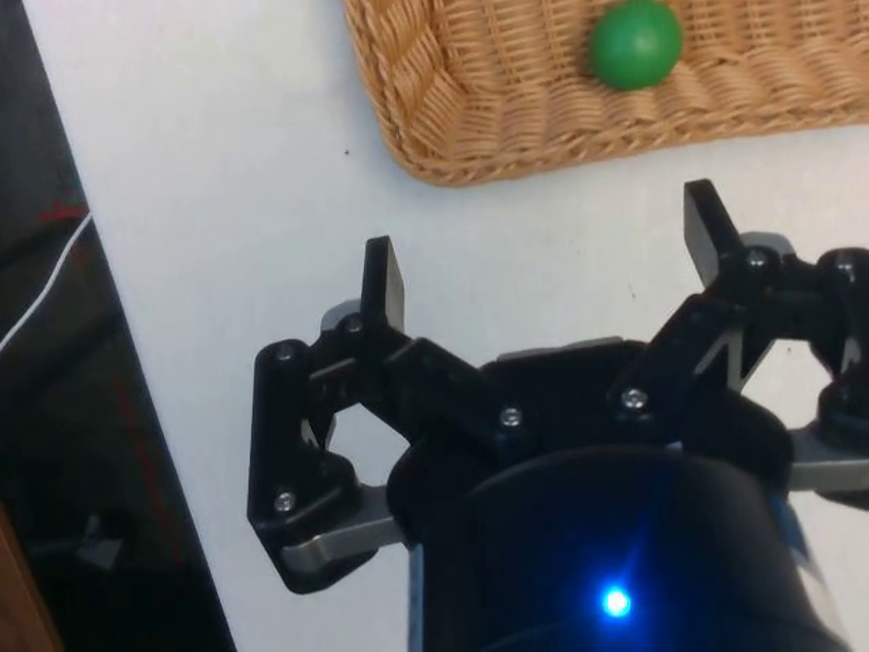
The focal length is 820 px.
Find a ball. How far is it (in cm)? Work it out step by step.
Location: (636, 42)
Edge pixels: (588, 45), (683, 45)
Span in the image = 683 - 588 = 95 px
Actual span ~ 4.4 cm
Depth = focal length * actual span / span in the image = 820 * 4.4 / 95 = 38.0 cm
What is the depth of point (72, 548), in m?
1.704
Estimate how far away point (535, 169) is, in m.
0.409
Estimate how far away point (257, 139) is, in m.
0.487
